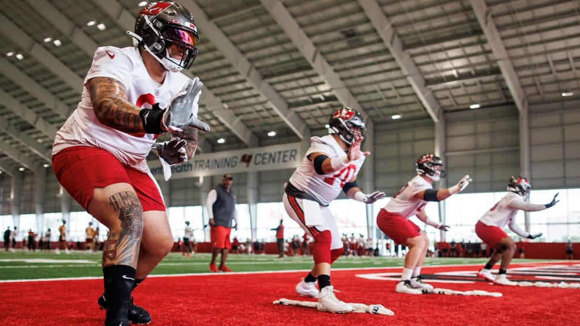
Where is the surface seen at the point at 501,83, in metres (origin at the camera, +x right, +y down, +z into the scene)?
(12.82, -4.82, 33.56)

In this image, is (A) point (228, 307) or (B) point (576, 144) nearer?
(A) point (228, 307)

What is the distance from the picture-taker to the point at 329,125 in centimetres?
635

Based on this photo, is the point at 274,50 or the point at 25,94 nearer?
the point at 274,50

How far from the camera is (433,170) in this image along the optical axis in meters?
8.34

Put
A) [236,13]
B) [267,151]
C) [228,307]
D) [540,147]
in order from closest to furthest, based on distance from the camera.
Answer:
[228,307] → [236,13] → [540,147] → [267,151]

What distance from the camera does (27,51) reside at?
1389 inches

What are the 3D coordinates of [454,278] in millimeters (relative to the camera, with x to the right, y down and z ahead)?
(3054, 2150, 10297)

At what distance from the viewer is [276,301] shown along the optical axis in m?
5.57

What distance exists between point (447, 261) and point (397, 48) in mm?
12044

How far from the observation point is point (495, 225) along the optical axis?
9.67m

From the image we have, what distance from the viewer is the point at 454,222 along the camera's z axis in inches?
1514

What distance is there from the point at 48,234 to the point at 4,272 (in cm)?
2525

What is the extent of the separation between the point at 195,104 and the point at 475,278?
335 inches

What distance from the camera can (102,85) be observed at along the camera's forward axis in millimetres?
3030

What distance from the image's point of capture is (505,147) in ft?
119

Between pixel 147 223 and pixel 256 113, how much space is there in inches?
1513

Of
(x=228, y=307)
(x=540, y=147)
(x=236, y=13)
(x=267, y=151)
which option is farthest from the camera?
(x=267, y=151)

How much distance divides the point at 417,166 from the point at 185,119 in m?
6.32

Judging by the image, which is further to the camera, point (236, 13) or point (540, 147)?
point (540, 147)

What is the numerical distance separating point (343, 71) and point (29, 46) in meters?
20.0

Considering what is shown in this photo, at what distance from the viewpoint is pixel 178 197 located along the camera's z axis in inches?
1994

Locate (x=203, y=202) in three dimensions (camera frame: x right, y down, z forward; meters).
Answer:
(-7.26, 3.36, 46.67)
